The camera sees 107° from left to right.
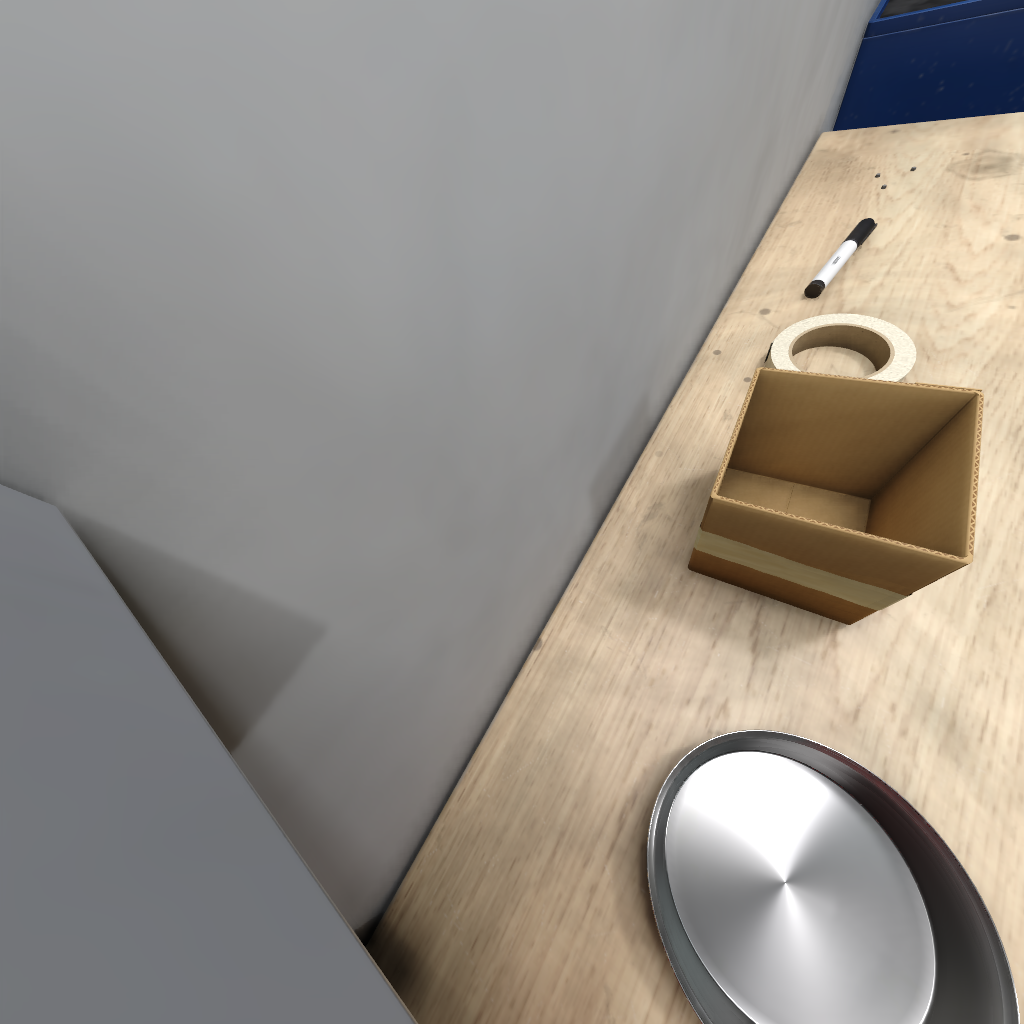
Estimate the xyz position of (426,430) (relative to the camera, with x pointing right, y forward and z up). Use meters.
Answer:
(-0.031, 0.139, 0.030)

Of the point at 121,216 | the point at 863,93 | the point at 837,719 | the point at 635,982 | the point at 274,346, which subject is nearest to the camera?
the point at 121,216

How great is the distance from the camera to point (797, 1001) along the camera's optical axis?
0.19 meters

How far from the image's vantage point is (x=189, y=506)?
0.09 m

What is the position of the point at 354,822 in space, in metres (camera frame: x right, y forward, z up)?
(-0.082, 0.195, -0.161)

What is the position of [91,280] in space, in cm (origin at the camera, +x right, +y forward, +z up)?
(-7.1, 6.4, 3.9)

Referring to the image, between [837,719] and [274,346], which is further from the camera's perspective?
[837,719]

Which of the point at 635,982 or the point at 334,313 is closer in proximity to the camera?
the point at 334,313

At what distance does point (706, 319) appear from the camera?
16.99 inches

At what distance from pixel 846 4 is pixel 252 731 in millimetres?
878

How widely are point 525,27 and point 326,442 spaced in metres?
0.14

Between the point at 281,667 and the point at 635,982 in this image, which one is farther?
the point at 635,982

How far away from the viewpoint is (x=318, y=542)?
0.12 meters

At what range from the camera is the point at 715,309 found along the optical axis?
45.1 cm

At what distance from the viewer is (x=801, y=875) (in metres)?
0.21

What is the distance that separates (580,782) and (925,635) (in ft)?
0.86

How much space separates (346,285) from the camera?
9.8cm

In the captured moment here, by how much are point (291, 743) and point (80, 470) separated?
0.12 metres

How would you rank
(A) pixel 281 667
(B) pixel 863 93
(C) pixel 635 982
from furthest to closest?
(B) pixel 863 93 → (C) pixel 635 982 → (A) pixel 281 667

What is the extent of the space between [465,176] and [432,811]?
1.203 feet

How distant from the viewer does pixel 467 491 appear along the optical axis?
0.17 meters

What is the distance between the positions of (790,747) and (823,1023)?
12.0 cm

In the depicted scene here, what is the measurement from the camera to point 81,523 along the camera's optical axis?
0.07 metres
